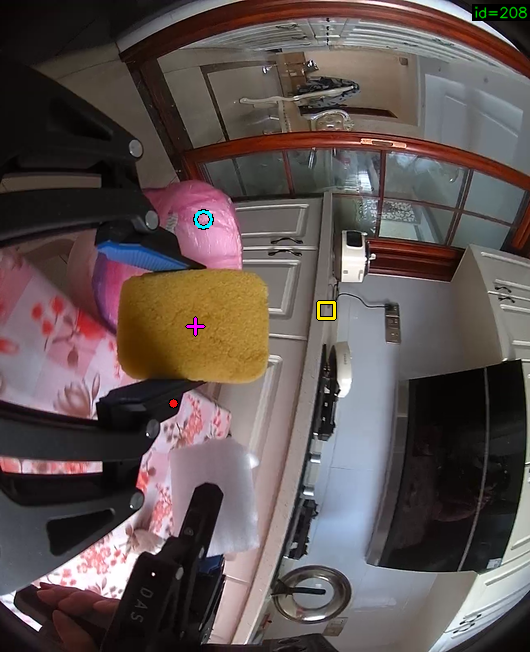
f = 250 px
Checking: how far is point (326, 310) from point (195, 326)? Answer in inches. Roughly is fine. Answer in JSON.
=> {"value_in": 27}
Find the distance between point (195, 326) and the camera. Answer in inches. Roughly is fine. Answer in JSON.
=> {"value_in": 4}
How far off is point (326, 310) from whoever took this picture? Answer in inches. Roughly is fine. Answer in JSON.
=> {"value_in": 30}
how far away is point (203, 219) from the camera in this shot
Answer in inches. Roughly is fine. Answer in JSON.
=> {"value_in": 15}
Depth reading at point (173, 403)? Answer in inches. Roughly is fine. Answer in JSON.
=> {"value_in": 4}
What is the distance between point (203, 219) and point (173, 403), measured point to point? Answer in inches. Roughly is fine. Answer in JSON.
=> {"value_in": 14}
